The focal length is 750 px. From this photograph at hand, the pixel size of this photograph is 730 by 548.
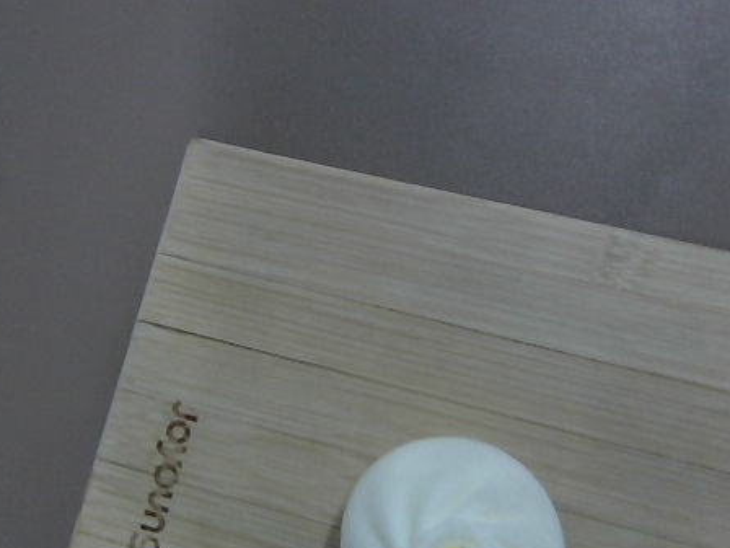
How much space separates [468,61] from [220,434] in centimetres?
15.2

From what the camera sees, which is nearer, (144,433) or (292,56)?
(144,433)

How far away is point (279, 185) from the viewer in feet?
0.81

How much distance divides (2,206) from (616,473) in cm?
22.4

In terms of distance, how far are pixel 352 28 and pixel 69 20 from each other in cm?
10.6

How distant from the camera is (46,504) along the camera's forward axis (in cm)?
24.2

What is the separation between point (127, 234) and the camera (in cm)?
26.1

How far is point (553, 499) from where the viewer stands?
0.730ft

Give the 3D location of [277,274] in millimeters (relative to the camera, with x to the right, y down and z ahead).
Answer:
(-28, 0, 239)

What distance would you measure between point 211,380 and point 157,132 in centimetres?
9.5

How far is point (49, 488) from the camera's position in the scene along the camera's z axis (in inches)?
9.59

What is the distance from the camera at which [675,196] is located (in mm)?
255

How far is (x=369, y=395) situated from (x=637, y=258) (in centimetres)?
9.2

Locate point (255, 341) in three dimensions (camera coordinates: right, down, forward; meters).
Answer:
(-0.035, 0.021, 0.235)

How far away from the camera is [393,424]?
0.23 meters

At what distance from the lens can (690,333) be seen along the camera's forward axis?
0.23 metres

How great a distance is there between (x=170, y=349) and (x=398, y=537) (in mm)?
94

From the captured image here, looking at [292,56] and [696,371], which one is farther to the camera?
[292,56]

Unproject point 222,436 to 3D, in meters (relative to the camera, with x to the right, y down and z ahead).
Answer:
(-0.044, 0.050, 0.230)

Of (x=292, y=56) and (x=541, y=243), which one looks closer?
(x=541, y=243)

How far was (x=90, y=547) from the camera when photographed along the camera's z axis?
8.83 inches
